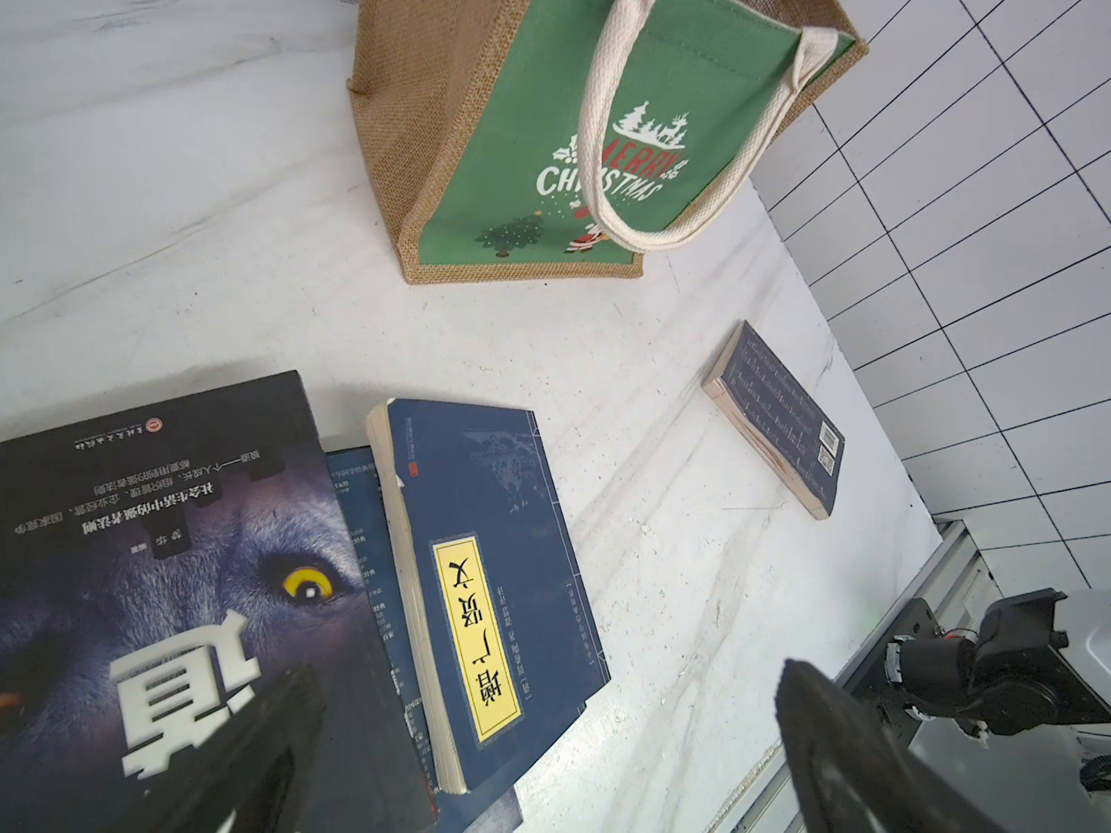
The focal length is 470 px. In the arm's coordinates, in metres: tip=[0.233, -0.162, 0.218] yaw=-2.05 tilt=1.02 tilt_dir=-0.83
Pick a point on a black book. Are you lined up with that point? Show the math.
Black book: pixel (139, 568)
Spot straight below the gripper: (380, 675)
Offset right in the picture ≈ -0.102 m
Offset up in the picture ≈ 0.037 m
Picture right, in the arm's axes = (cos(yaw), sin(yaw)) = (cos(-2.05), sin(-2.05)) = (-0.461, -0.887)
Picture up, in the arm's axes = (-sin(yaw), cos(yaw)) = (0.887, -0.461)
Move = offset right × picture right + offset up × picture up = -0.102 × (-0.461, -0.887) + 0.037 × (0.887, -0.461) = (0.080, 0.073) m
New position = tip + move = (0.233, -0.162) + (0.080, 0.073) = (0.313, -0.089) m
Distance to move = √(0.080² + 0.073²) = 0.108 m
Lined up (within 0.02 m)? 0.108 ≥ 0.02, so no
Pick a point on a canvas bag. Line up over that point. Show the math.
Canvas bag: pixel (496, 91)
Spot straight below the gripper: (380, 675)
Offset right in the picture ≈ -0.003 m
Offset up in the picture ≈ 0.242 m
Picture right, in the arm's axes = (cos(yaw), sin(yaw)) = (cos(-2.05), sin(-2.05)) = (-0.461, -0.887)
Picture up, in the arm's axes = (-sin(yaw), cos(yaw)) = (0.887, -0.461)
Move = offset right × picture right + offset up × picture up = -0.003 × (-0.461, -0.887) + 0.242 × (0.887, -0.461) = (0.216, -0.109) m
New position = tip + move = (0.233, -0.162) + (0.216, -0.109) = (0.449, -0.271) m
Distance to move = √(0.216² + (-0.109)²) = 0.242 m
Lined up before the move (within 0.02 m)? 0.242 ≥ 0.02, so no
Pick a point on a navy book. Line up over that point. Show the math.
Navy book: pixel (505, 640)
Spot straight below the gripper: (380, 675)
Offset right in the picture ≈ 0.068 m
Offset up in the picture ≈ 0.015 m
Picture right, in the arm's axes = (cos(yaw), sin(yaw)) = (cos(-2.05), sin(-2.05)) = (-0.461, -0.887)
Picture up, in the arm's axes = (-sin(yaw), cos(yaw)) = (0.887, -0.461)
Move = offset right × picture right + offset up × picture up = 0.068 × (-0.461, -0.887) + 0.015 × (0.887, -0.461) = (-0.018, -0.067) m
New position = tip + move = (0.233, -0.162) + (-0.018, -0.067) = (0.215, -0.229) m
Distance to move = √((-0.018)² + (-0.067)²) = 0.069 m
Lined up before the move (within 0.02 m)? 0.069 ≥ 0.02, so no
